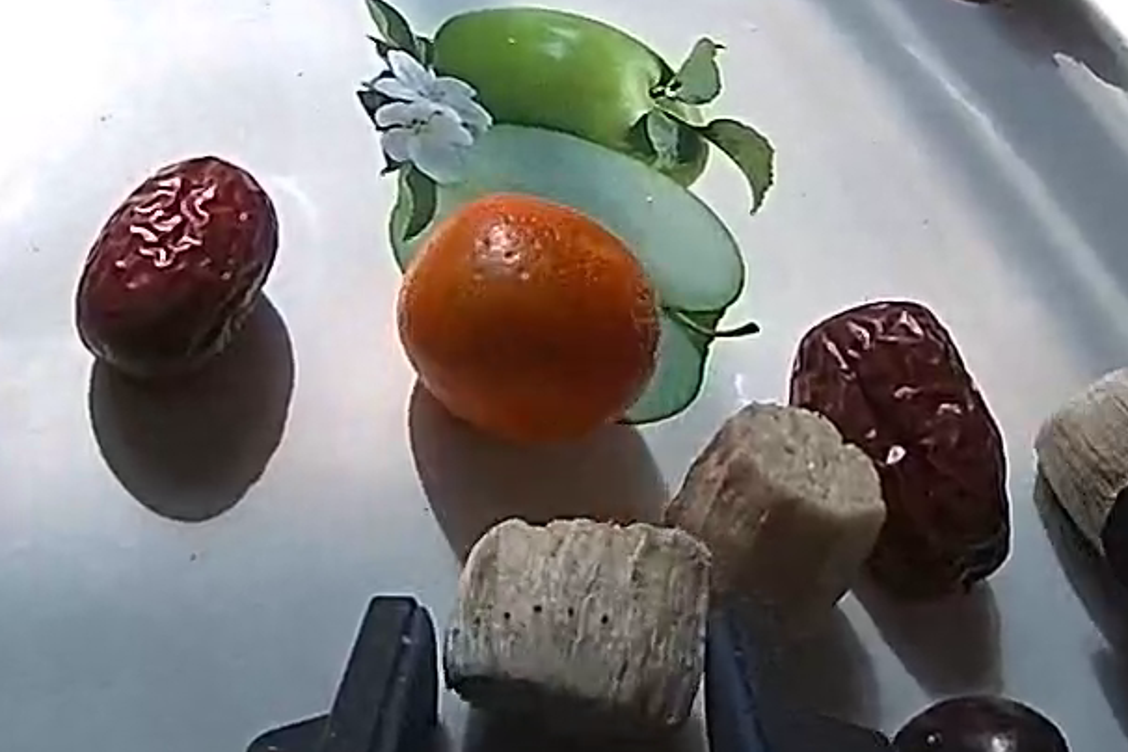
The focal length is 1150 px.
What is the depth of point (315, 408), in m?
0.142
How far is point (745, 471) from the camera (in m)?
0.134
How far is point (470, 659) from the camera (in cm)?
11.3
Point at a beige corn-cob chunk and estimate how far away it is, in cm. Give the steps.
Location: (572, 620)
Endpoints: (456, 611), (702, 639)
Size in the image = √((702 - 456)² + (639 - 611)²) = 248 px
Actual size ≈ 2.5 cm
Depth = focal length · actual size / size in the image = 1150 · 2.5 / 248 = 11.6 cm
